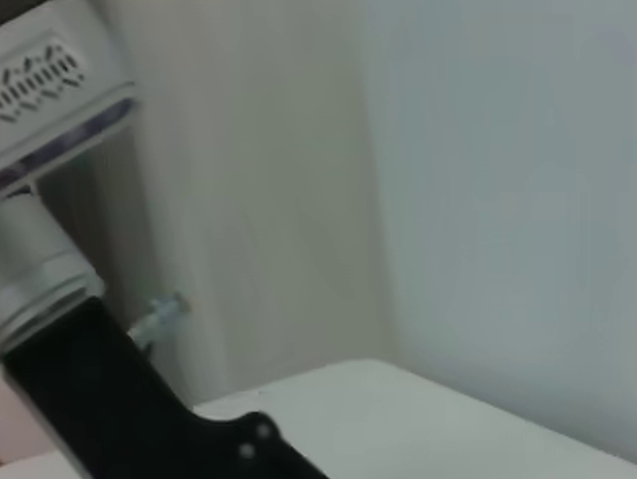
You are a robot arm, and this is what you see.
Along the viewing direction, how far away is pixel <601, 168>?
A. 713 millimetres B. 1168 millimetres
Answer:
A.
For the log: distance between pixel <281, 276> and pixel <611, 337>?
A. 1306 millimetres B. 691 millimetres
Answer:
B.
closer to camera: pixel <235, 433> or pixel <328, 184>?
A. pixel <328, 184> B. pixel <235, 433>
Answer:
B.
